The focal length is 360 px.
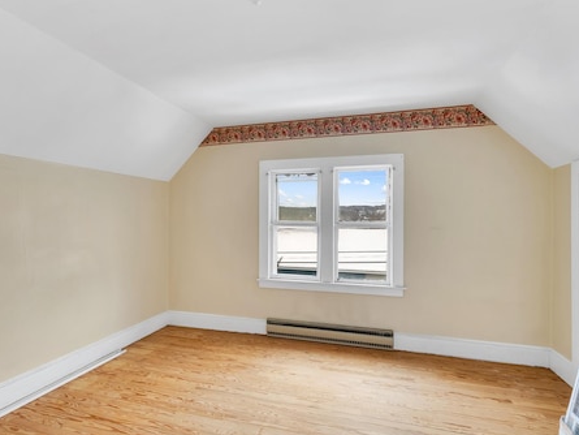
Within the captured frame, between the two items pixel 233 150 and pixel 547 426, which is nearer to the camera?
pixel 547 426

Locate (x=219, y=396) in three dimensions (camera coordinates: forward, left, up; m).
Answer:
(2.72, 0.55, -1.38)

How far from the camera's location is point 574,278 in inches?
121

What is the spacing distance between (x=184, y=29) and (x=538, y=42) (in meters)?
2.07

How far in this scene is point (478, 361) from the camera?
3.55 metres

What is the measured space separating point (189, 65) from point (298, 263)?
8.05 feet

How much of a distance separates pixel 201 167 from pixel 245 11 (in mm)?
2644

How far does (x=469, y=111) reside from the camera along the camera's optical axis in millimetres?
3598

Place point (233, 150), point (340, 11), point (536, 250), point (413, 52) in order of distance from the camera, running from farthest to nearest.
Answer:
point (233, 150) → point (536, 250) → point (413, 52) → point (340, 11)

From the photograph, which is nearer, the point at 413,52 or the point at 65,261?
the point at 413,52

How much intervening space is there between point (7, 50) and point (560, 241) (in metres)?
4.36

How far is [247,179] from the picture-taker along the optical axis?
4224mm

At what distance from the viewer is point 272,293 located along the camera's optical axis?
13.6 feet

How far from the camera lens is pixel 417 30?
2185 mm

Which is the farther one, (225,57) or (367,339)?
(367,339)

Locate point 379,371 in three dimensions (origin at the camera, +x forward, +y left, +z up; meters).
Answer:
(3.25, -0.79, -1.38)

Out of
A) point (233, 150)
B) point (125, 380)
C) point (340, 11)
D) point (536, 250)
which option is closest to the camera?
point (340, 11)

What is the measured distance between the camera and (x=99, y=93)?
2.67 metres

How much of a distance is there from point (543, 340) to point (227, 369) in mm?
2912

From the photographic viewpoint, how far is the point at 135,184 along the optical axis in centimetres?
389

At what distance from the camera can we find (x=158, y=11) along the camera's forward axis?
1.91 meters

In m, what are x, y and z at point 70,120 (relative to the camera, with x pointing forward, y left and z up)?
(2.66, 1.69, 0.74)

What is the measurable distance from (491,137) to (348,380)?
2.60 m
